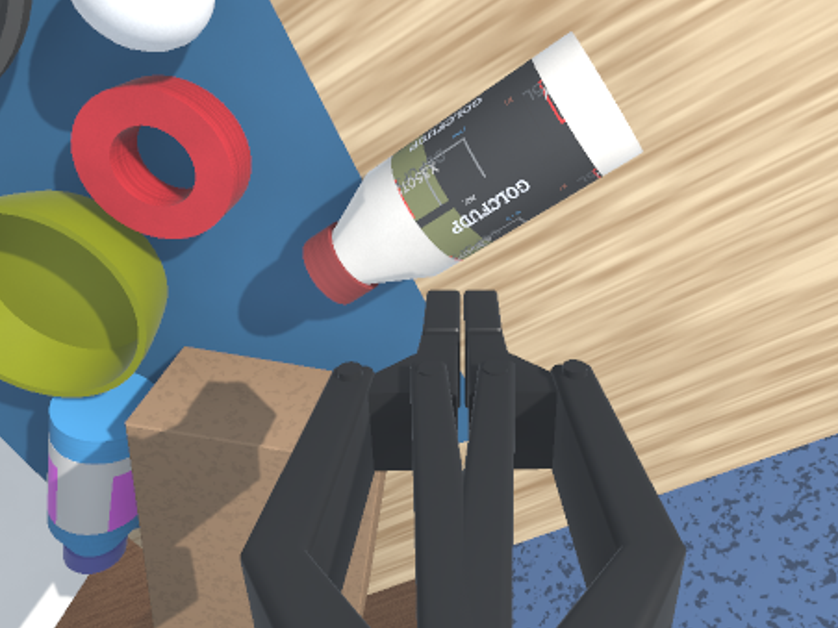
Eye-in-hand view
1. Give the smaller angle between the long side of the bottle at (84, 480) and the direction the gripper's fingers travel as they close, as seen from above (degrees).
about 70°
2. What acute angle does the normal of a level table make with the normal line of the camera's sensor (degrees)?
about 34°
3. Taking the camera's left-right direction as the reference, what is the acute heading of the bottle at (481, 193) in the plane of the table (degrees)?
about 38°
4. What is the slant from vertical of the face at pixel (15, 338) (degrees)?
about 13°
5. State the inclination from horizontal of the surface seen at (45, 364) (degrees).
about 79°
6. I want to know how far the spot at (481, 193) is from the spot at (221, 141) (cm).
about 10 cm
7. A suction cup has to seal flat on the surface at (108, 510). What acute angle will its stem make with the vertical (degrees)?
about 38°
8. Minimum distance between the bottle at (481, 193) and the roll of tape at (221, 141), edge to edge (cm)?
about 3 cm
